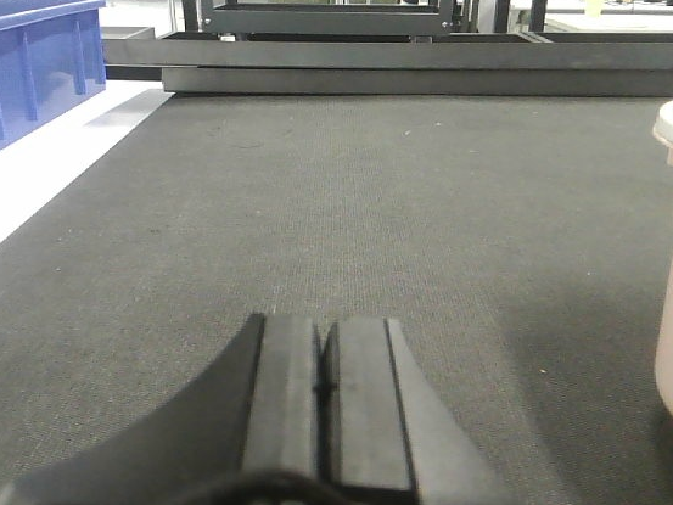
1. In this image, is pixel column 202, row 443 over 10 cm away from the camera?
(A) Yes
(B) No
B
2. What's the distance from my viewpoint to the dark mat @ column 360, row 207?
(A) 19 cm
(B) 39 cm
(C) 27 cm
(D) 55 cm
D
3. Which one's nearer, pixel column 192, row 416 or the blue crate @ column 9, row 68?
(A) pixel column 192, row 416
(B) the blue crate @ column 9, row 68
A
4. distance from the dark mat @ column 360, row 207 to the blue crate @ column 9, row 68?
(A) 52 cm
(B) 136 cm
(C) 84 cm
A
